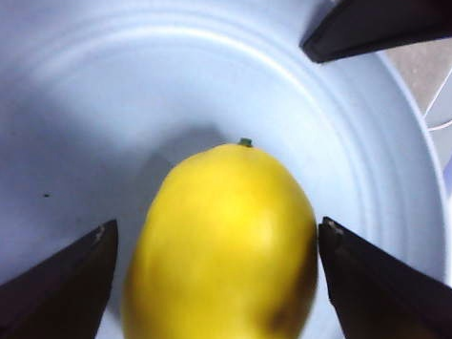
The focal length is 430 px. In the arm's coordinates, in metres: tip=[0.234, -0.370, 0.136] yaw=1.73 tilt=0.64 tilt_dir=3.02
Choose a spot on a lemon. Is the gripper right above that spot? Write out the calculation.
Lemon: pixel (222, 261)
Spot straight below the gripper: (219, 233)
Gap right in the picture ≈ -0.003 m
Gap up in the picture ≈ -0.008 m
Picture right, in the arm's axes = (cos(yaw), sin(yaw)) = (cos(1.73), sin(1.73)) = (-0.159, 0.987)
Picture up, in the arm's axes = (-sin(yaw), cos(yaw)) = (-0.987, -0.159)
Move = gap right × picture right + gap up × picture up = -0.003 × (-0.159, 0.987) + (-0.008) × (-0.987, -0.159) = (0.008, -0.002) m
New position = tip + move = (0.234, -0.370) + (0.008, -0.002) = (0.242, -0.372) m
Length of the move = √(0.008² + (-0.002)²) = 0.008 m
Lined up (within 0.02 m)? 0.008 < 0.02, so yes
